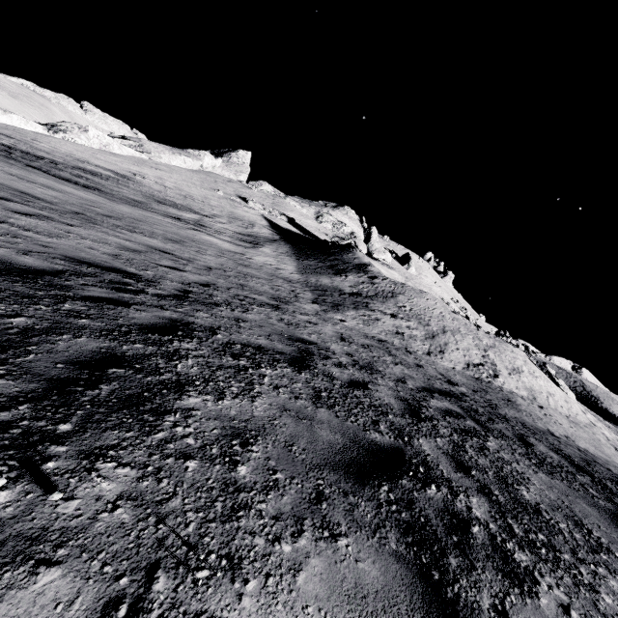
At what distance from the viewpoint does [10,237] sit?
17.1 feet

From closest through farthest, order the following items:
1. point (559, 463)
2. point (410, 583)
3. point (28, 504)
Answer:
point (28, 504)
point (410, 583)
point (559, 463)

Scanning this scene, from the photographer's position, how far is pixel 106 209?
12.0 metres

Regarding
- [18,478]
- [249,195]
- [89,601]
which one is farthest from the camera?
[249,195]

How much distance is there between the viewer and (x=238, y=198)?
122 feet

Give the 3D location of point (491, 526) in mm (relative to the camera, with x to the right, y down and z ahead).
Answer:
(1634, 1945, 2760)

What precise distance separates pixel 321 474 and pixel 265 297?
25.6ft

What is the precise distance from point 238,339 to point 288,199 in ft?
159

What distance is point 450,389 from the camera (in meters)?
8.98

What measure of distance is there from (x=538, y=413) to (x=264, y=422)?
13097 millimetres

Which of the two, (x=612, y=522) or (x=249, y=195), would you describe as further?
(x=249, y=195)

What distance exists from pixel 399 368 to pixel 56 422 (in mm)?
8097

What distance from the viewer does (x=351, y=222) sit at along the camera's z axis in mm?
53125

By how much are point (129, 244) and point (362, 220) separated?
52481 millimetres

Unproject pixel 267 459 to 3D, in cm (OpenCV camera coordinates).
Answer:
(-32, 115, 238)

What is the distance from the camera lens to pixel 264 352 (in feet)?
16.2

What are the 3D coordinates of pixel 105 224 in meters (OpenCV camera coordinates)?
(-6.40, -2.66, 9.73)

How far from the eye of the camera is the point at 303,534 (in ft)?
5.98

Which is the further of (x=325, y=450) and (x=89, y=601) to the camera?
(x=325, y=450)

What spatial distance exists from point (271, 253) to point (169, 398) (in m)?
18.9

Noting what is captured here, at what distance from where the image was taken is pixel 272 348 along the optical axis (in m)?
5.41

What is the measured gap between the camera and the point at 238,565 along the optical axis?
1488mm
